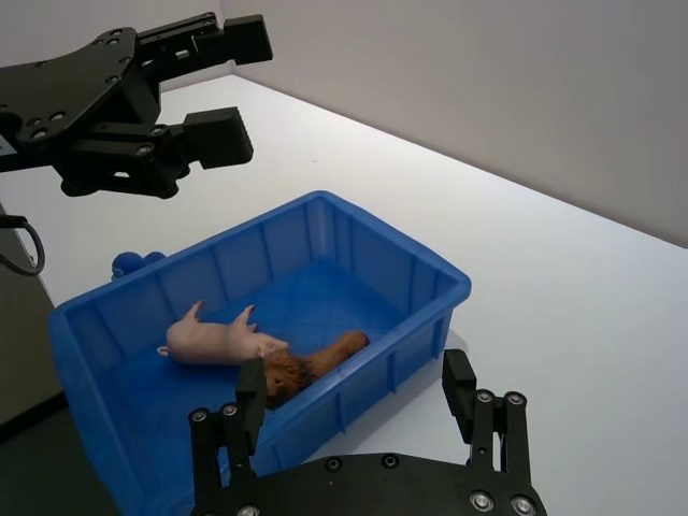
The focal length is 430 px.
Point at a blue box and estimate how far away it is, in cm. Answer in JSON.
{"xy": [324, 269], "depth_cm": 41.3}
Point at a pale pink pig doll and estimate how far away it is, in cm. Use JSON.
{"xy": [195, 341], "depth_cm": 31.9}
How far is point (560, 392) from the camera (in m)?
0.30
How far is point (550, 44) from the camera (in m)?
0.43
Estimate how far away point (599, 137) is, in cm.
43.7
